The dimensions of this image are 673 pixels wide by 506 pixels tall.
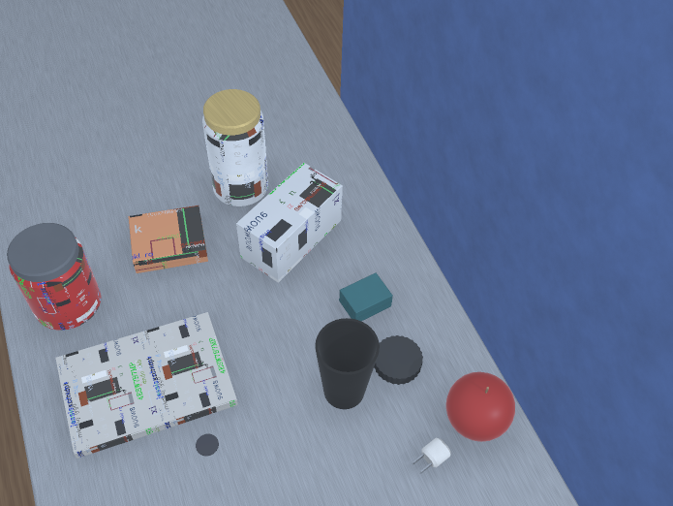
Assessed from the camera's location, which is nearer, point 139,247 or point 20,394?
point 20,394

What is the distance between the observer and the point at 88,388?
0.860 metres

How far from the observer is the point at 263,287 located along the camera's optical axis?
37.88 inches

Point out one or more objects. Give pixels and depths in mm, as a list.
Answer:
- box [290, 221]: 934 mm
- jar [54, 275]: 836 mm
- charger [434, 454]: 817 mm
- coin [206, 445]: 836 mm

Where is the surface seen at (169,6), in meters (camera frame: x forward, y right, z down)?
(1.293, -0.280, -0.414)

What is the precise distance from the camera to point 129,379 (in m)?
0.868

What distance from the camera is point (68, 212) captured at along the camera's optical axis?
1026mm

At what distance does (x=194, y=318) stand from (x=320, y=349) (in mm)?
187

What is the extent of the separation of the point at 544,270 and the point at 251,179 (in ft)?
1.636

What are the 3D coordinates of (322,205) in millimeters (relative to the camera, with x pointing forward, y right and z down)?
(953, -17, -60)

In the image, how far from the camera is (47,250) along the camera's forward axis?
84.6 cm

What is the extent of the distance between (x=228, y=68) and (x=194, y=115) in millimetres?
115

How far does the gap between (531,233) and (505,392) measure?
448mm

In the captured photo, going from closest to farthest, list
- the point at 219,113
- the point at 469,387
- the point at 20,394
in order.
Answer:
1. the point at 469,387
2. the point at 20,394
3. the point at 219,113

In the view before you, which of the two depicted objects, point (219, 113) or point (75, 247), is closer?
point (75, 247)

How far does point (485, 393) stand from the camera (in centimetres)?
80.6

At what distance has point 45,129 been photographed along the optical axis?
111.6cm

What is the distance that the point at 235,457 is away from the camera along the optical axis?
2.725ft
